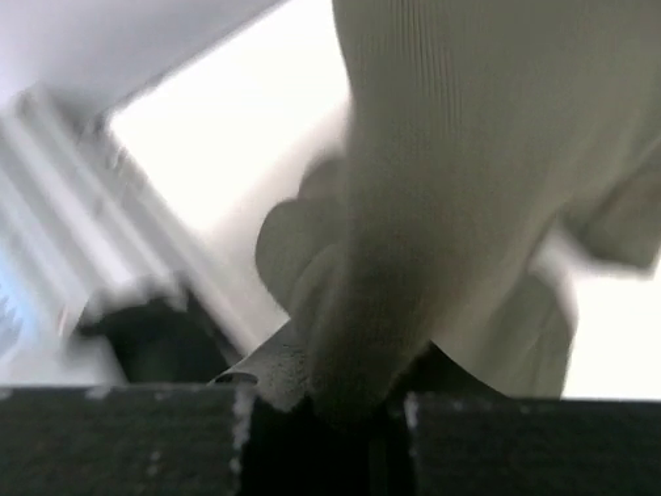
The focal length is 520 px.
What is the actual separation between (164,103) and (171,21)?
6.6 cm

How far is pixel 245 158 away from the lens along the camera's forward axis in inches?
15.89

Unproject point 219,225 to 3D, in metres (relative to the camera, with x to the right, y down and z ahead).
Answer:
(-0.082, -0.020, 0.379)

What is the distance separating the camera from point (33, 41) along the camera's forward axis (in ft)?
1.202

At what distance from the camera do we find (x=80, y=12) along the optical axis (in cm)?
37.4

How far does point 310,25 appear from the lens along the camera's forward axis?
18.42 inches

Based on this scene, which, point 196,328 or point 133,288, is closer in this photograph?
point 196,328

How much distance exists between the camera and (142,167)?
0.410 metres

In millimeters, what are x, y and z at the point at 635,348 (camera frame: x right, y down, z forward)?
(192, 62, 303)

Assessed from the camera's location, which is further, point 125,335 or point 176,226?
point 176,226

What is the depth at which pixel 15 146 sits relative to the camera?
0.408 metres

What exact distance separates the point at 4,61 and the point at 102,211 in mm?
122

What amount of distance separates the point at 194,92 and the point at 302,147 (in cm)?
11.6

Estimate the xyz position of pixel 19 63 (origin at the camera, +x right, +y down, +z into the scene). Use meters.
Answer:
(-0.226, -0.134, 0.370)

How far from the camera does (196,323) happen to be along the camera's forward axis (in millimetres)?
213

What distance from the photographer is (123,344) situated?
7.50 inches

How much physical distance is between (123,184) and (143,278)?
0.090 metres

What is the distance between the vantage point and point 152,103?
44.1 cm

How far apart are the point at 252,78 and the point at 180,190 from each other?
0.408 ft

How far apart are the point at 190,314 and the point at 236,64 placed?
1.000 ft

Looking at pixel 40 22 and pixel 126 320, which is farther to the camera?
pixel 40 22
